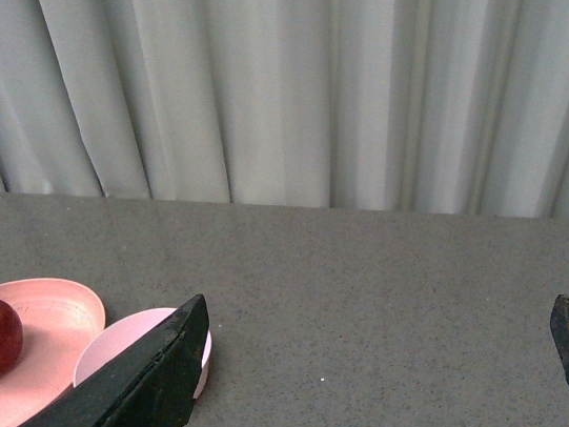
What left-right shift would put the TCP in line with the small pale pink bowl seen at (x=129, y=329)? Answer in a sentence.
The TCP must translate sideways to align with the small pale pink bowl, by 0.223m to the left.

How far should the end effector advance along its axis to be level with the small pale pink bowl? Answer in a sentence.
Ignoring sideways offset, the small pale pink bowl is ahead of the fingertips along the gripper's axis by 0.234m.

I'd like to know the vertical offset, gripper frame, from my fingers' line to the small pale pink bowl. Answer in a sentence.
The gripper's vertical error to the small pale pink bowl, expressed in its own frame, is 0.251m down.

